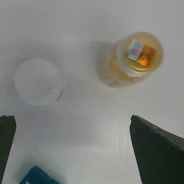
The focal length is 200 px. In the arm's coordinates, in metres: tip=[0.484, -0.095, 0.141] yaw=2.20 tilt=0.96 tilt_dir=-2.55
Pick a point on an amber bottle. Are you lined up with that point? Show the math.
Amber bottle: pixel (131, 59)
Spot straight below the gripper: (66, 116)
Offset right in the image ≈ 0.054 m
Offset up in the image ≈ 0.052 m
Image right, in the arm's axes = (cos(yaw), sin(yaw)) = (cos(2.20), sin(2.20)) = (-0.589, 0.808)
Image up, in the arm's axes = (-sin(yaw), cos(yaw)) = (-0.808, -0.589)
Move = offset right × image right + offset up × image up = 0.054 × (-0.589, 0.808) + 0.052 × (-0.808, -0.589) = (-0.074, 0.013) m
Goal = tip + move = (0.484, -0.095) + (-0.074, 0.013) = (0.410, -0.082) m
Length of the move = √((-0.074)² + 0.013²) = 0.075 m
Lined up (within 0.02 m)? 0.075 ≥ 0.02, so no
